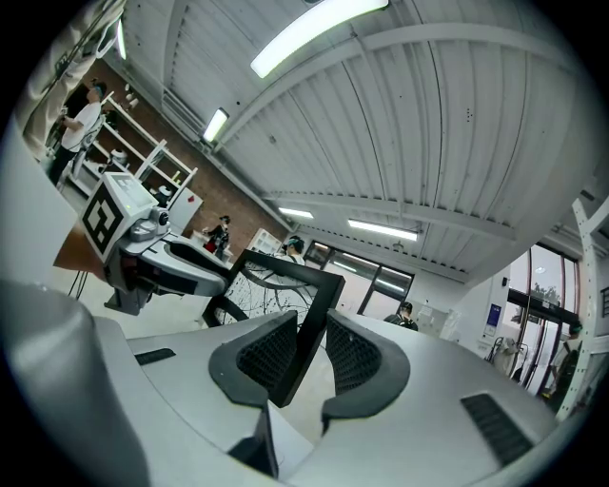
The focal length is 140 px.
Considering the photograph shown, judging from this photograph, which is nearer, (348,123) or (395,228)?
(348,123)

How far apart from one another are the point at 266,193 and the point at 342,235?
2.647m

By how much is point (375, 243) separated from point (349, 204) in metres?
1.756

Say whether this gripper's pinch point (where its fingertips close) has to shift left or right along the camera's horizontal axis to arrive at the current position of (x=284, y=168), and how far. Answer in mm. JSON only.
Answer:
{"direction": "left", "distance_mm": 552}

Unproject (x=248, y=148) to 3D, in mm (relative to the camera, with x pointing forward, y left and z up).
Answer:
(2574, 1311, 1973)

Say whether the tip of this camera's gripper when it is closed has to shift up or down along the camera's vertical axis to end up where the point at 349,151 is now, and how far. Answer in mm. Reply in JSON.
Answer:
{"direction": "up", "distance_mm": 1249}

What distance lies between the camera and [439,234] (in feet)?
6.509

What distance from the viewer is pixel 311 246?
17.311ft

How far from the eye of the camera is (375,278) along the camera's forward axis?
12.066 ft

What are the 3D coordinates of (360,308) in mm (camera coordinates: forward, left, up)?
(3522, -1293, -1751)

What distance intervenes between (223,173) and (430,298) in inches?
245.16

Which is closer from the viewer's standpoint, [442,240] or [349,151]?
[349,151]

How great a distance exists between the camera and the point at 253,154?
2.710m

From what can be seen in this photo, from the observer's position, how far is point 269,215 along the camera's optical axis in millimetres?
5017

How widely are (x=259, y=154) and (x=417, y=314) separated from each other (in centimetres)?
452.1

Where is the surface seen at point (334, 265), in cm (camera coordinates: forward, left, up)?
(452.9, -73.9, -74.0)

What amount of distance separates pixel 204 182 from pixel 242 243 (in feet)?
7.176

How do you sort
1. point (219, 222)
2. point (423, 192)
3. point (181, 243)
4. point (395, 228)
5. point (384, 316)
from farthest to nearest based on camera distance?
point (219, 222) > point (384, 316) > point (395, 228) > point (423, 192) > point (181, 243)

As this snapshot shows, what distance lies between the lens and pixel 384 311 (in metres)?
3.181

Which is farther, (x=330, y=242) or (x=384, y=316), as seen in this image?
(x=330, y=242)

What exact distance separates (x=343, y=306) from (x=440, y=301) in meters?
2.205

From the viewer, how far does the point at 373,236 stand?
339.8 cm

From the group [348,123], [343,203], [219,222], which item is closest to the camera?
[348,123]

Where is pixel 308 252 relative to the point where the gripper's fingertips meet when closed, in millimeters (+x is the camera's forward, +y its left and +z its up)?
(5141, 84, -308)

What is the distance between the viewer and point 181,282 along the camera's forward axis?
5.19 inches

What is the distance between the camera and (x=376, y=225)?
7.156ft

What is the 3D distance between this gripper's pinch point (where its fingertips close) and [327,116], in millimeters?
1970
